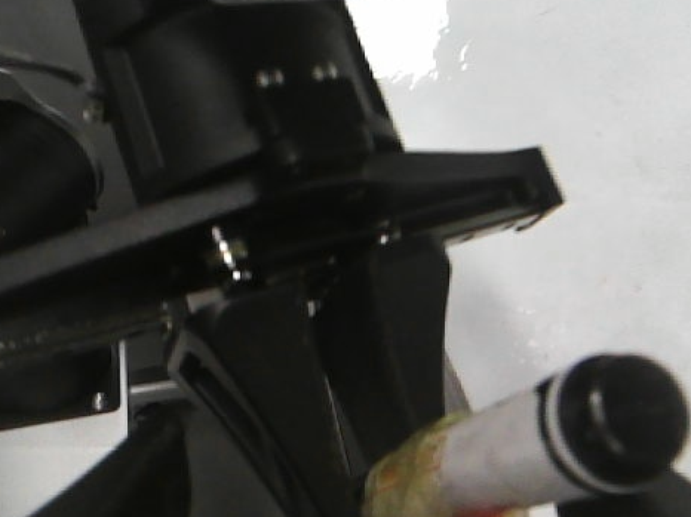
Question: Teleop here, how wide is the black round cap at pixel 622,408 so I can set the jaws? Use centimeters. Number only.
Answer: 1.4

Question: What's the camera depth reading for the black round cap at pixel 622,408? Use centimeters. Number only.
Answer: 7.8

